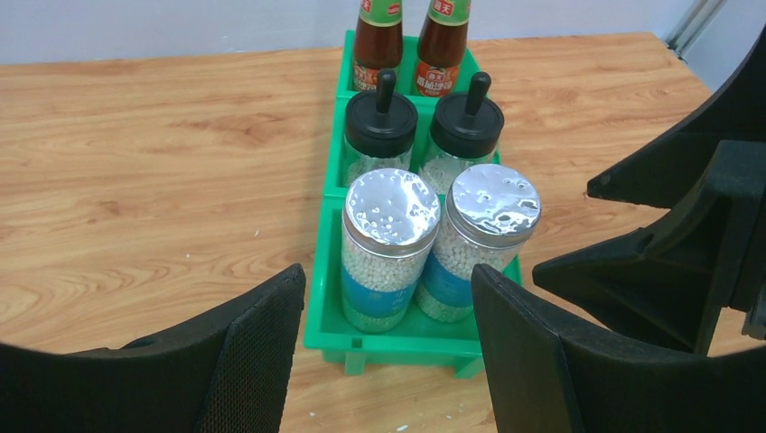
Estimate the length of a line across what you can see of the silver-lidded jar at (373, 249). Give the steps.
Actual span ≈ 5.3 cm
Edge pixels: (341, 249), (428, 251)
Apparent span = sqrt((428 - 341)^2 + (251 - 249)^2) = 87 px
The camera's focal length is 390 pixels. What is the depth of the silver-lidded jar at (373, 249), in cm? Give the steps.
Depth = focal length * actual span / apparent span = 390 * 5.3 / 87 = 23.8 cm
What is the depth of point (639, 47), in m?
0.640
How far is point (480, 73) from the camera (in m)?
0.308
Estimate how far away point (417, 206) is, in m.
0.228
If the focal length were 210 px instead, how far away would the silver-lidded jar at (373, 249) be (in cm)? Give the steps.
Depth = focal length * actual span / apparent span = 210 * 5.3 / 87 = 12.8 cm
